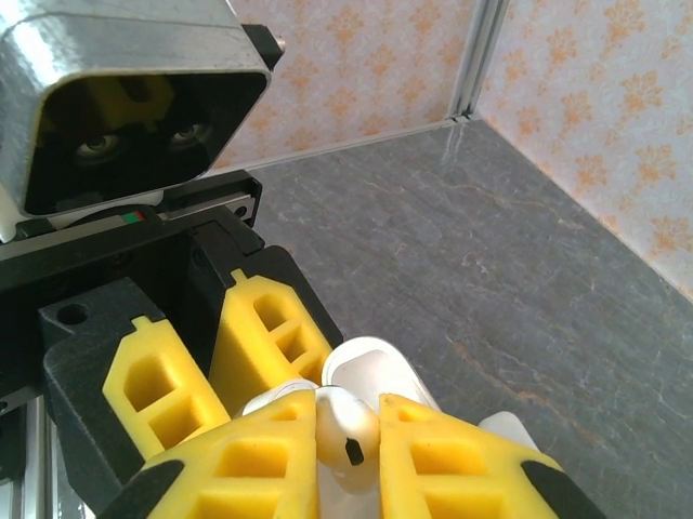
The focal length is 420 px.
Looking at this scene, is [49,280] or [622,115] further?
[622,115]

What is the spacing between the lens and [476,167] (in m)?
0.68

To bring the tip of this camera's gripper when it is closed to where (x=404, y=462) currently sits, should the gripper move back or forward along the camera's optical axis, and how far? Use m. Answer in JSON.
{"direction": "back", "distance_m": 0.030}

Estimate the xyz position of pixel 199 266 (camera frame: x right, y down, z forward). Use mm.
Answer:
(-44, 3, 122)

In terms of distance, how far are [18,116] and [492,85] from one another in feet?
2.71

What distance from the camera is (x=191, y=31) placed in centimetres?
6.9

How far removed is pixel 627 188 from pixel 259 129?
560 millimetres

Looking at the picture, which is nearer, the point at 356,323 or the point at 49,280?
the point at 49,280

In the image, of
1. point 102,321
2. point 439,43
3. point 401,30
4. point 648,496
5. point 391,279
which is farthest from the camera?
point 439,43

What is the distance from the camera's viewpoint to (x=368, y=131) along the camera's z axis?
79.7 centimetres

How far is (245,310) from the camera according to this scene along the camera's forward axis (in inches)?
4.54

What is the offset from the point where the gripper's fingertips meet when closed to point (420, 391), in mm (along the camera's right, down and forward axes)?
(17, -2, 9)

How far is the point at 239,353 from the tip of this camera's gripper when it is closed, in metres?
0.04

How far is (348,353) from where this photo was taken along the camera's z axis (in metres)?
0.10

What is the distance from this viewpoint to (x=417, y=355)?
45.2cm

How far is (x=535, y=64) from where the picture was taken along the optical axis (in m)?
0.67

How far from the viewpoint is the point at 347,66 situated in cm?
68.1

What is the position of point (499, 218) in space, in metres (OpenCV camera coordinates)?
(0.212, -0.053, 0.602)

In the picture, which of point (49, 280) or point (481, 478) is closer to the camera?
point (481, 478)

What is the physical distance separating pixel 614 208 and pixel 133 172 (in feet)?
2.23

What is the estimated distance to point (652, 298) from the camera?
1.718ft

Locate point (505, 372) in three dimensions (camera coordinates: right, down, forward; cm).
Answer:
(16.3, 12.3, 44.5)

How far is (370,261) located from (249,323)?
0.42 m

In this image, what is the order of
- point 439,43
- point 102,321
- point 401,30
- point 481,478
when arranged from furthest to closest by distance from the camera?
point 439,43 → point 401,30 → point 102,321 → point 481,478

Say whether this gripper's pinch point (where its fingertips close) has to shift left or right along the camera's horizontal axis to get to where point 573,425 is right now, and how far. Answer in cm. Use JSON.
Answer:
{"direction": "right", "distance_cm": 21.8}

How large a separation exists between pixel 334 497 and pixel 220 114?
89 mm

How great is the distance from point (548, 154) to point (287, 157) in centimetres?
42.6
